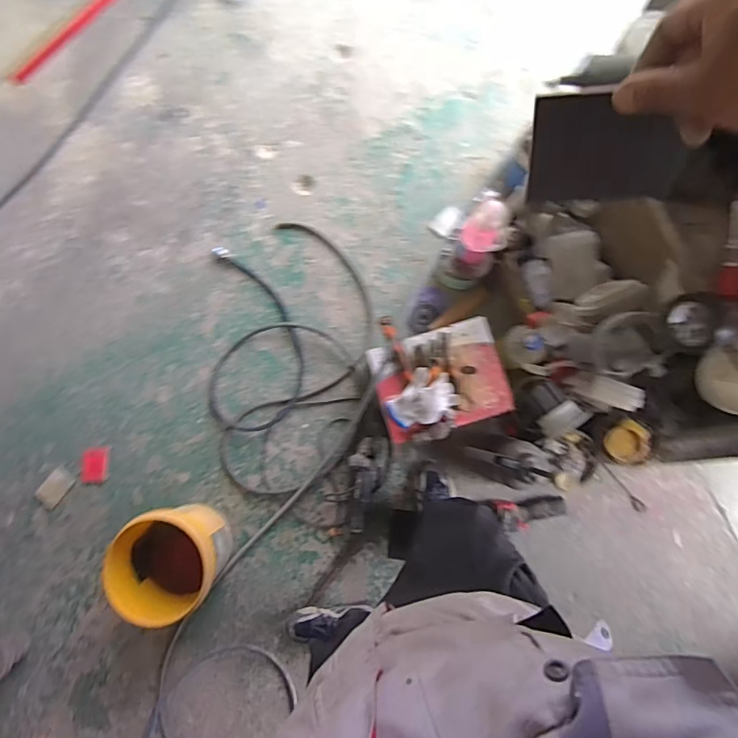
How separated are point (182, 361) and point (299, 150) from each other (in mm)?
751

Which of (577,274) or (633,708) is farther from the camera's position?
(577,274)

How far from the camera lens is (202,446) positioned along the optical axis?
1.42 meters

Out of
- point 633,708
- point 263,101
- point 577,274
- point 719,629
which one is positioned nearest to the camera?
point 633,708

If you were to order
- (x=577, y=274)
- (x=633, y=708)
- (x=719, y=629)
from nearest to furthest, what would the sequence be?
(x=633, y=708) < (x=577, y=274) < (x=719, y=629)

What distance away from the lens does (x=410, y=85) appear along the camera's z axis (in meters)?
1.50

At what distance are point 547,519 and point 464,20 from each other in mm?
1531

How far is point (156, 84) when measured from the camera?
1546 millimetres

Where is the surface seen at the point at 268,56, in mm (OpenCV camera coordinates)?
(-330, -1017, 1543)

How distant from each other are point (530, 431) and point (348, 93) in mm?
1164

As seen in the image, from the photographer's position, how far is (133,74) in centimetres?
154.2

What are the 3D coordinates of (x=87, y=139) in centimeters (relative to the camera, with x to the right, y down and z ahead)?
(-93.1, -75.7, 153.1)

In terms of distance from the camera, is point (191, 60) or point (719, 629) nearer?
point (719, 629)

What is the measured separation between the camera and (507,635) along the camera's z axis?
0.30 metres

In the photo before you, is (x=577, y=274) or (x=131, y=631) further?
(x=131, y=631)

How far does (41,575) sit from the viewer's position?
4.558ft

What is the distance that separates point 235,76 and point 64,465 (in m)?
1.35

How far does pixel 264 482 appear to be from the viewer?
1.39 metres

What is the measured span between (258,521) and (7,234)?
1.22 meters

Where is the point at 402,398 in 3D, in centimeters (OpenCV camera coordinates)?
(8.1, 7.2, 119.4)

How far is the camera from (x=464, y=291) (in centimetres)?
134.5

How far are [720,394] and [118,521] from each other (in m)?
1.47

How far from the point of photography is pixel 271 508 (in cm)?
139.3
